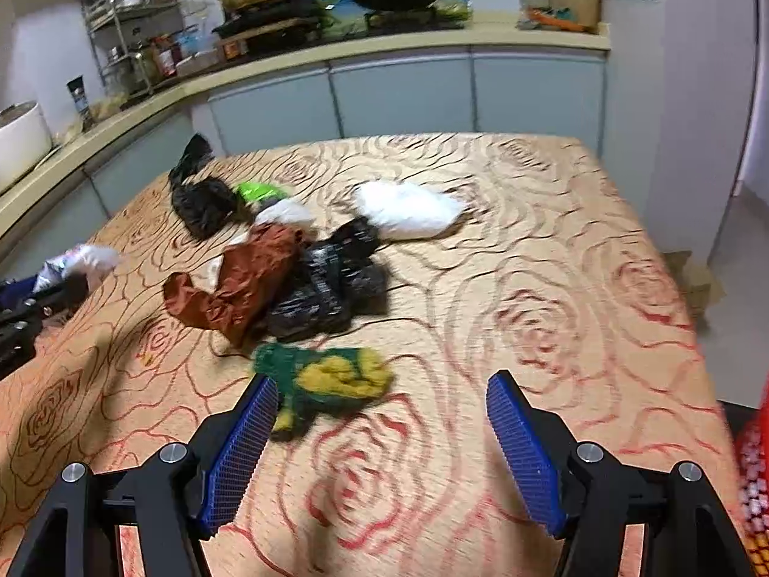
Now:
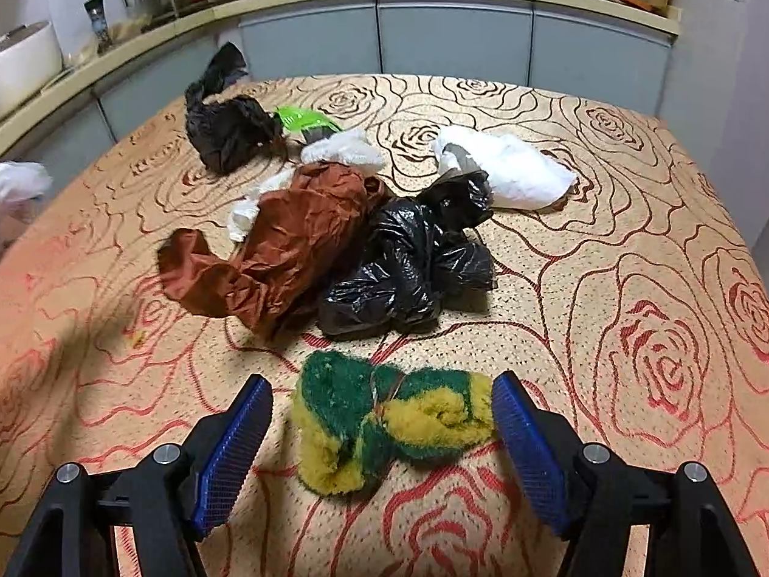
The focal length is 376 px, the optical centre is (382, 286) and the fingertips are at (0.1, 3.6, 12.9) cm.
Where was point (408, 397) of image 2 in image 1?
[312, 363]
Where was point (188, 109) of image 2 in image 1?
[171, 189]
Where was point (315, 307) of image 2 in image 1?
[267, 320]
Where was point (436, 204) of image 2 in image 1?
[341, 243]
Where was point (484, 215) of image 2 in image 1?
[373, 246]
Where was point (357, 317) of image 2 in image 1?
[292, 322]
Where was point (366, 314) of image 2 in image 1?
[297, 320]
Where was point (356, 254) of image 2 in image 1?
[291, 282]
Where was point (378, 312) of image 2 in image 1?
[304, 318]
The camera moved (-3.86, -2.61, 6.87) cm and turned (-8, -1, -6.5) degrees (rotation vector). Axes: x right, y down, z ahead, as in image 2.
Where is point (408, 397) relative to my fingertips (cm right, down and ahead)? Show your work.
Same point in image 1: (312, 363)
Lens distortion: small
With the camera's turn undone = (312, 363) rotated by (8, 1, 6.5) degrees = (315, 302)
Parallax in y = 302 - 397 = -95 px
Pixels from centre = 302 - 286 = 16 px
Depth = (focal length * move down - pixels from centre * move ahead) / parallax = (376 * (-2.61) - 16 * 6.87) / (-95) = (-981.36 - 109.92) / (-95) = -1091.28 / (-95) = 11.5 cm
Right of the camera = (x - centre x) * depth / focal length = (408 - 382) * 11.5 / 376 = 0.8 cm
Down from the camera = (y - centre y) * depth / focal length = (397 - 286) * 11.5 / 376 = 3.4 cm
From the fingertips = (right, down, depth) - fingertips = (0.8, 3.4, 11.5) - (0.1, 3.6, 12.9) = (0.7, -0.2, -1.4) cm
If I closed now, would that point be between the fingertips? yes
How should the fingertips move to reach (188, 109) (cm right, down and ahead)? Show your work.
Same point in image 1: (171, 189)
Lens distortion: too large to triangulate
Depth ≈ 22.8 cm
Right of the camera ≈ -14.3 cm
Down from the camera ≈ -13.0 cm
From the fingertips = (right, down, depth) - fingertips = (-14.3, -13.0, 22.8) - (0.1, 3.6, 12.9) = (-14.4, -16.6, 9.9) cm
If I closed now, would that point be between the fingertips? no
